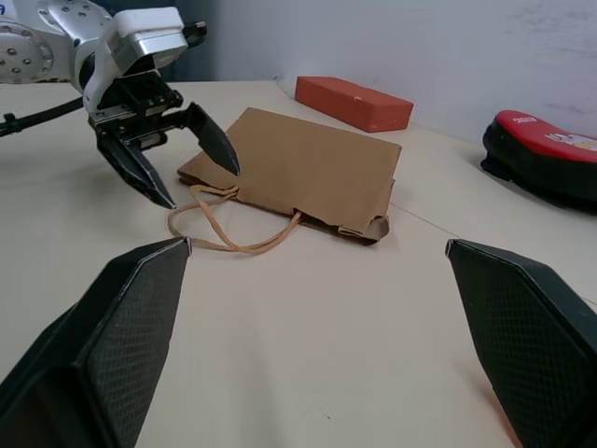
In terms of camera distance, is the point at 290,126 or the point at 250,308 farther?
the point at 290,126

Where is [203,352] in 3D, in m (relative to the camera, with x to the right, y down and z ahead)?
(-0.048, 0.069, 0.197)

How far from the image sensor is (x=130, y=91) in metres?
0.259

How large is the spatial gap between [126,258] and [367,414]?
15.1cm

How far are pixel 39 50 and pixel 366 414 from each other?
1.060ft

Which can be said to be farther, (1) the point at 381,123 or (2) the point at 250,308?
(1) the point at 381,123

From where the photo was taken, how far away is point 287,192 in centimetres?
33.2

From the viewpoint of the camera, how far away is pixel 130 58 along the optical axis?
0.227m

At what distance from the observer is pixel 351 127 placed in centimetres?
65.2

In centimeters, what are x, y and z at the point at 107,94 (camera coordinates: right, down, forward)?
(-13.5, -9.4, 26.6)

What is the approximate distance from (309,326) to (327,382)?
3.9 centimetres

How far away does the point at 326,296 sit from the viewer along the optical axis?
24.7cm

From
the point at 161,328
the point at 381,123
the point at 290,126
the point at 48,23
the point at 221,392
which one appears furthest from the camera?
the point at 381,123

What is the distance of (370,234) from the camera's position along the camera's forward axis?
305mm

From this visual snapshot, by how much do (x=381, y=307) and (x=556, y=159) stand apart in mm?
348

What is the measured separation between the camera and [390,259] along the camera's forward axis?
0.965ft

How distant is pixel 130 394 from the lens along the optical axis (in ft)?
0.212

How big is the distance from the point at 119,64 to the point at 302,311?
19.7cm

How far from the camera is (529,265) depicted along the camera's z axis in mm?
72

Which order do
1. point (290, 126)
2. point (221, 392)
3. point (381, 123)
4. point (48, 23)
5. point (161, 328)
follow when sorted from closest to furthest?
point (161, 328) < point (221, 392) < point (48, 23) < point (290, 126) < point (381, 123)

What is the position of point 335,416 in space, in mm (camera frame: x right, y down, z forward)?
(20, 93, 175)

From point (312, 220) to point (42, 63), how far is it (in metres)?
0.243

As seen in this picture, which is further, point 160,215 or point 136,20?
point 160,215
